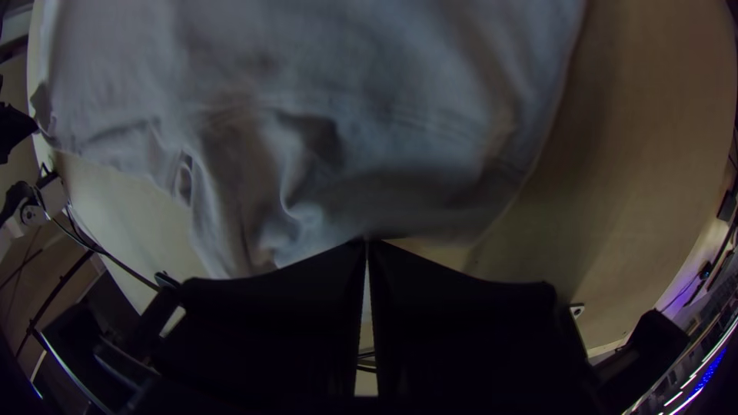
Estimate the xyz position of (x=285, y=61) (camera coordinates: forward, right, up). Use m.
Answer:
(0.099, -0.034, 0.047)

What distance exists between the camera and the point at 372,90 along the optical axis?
98mm

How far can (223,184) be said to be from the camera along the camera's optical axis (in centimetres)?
11.3

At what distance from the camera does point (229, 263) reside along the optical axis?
124 mm

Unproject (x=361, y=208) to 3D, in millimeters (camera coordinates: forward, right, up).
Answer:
(117, -3, -15)

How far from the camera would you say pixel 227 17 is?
9.5 centimetres

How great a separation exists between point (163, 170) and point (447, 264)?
0.17 metres

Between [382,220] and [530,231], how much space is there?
86mm

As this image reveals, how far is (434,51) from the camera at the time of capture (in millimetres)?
93

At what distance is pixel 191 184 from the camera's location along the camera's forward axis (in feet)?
0.39

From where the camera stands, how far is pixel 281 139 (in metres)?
0.11

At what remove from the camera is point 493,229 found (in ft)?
0.42

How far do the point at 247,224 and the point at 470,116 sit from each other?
4.56 inches

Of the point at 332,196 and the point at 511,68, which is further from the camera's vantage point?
the point at 332,196

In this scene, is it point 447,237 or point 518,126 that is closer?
point 518,126

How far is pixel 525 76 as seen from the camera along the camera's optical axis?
9.1 cm

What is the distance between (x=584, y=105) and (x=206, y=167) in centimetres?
18.4

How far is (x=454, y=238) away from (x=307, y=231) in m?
0.07

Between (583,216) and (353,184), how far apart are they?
13.7 centimetres

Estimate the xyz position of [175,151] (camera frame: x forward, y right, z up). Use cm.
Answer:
(11.6, -10.4, 1.3)

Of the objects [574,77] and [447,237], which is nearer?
[574,77]
